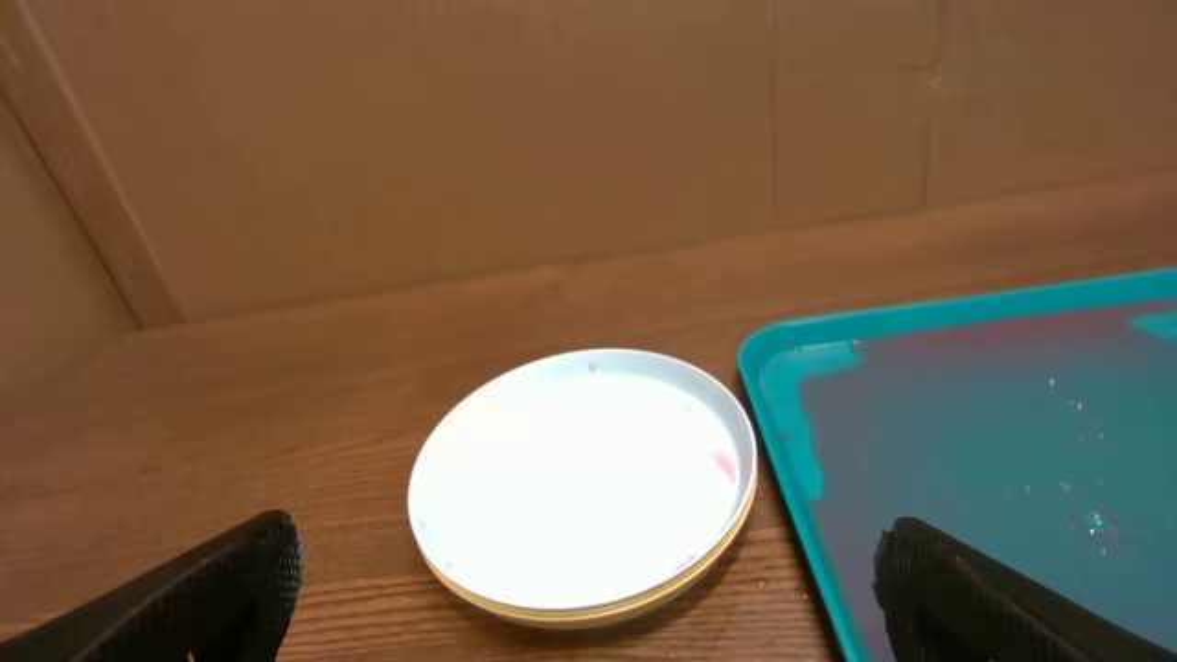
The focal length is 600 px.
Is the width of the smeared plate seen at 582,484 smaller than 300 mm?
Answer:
Yes.
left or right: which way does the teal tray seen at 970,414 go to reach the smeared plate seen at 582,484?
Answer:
Left.
